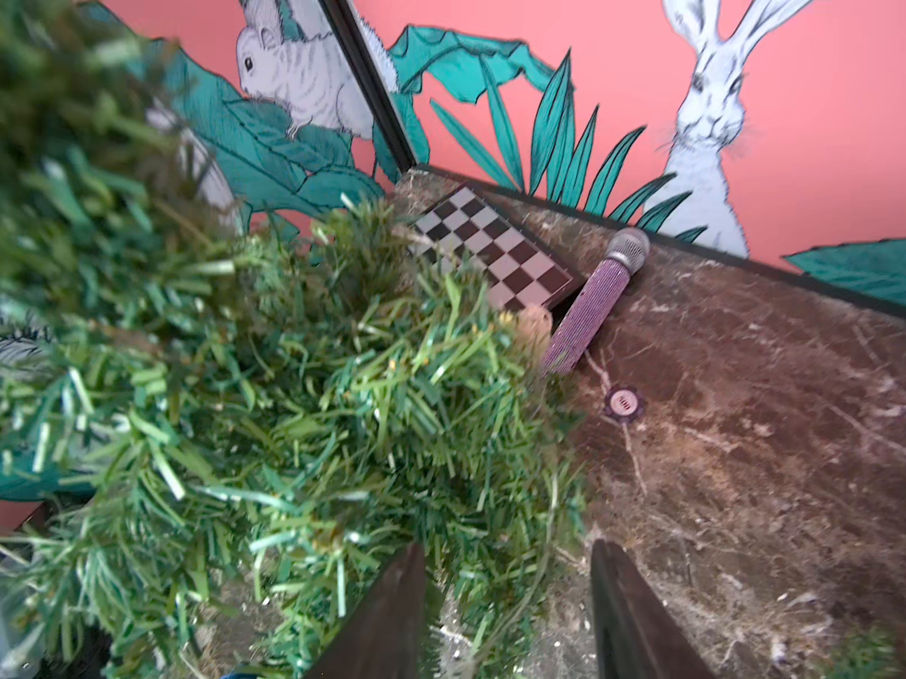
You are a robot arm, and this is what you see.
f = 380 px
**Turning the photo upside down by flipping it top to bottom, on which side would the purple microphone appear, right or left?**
right

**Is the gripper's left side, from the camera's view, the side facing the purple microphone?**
no

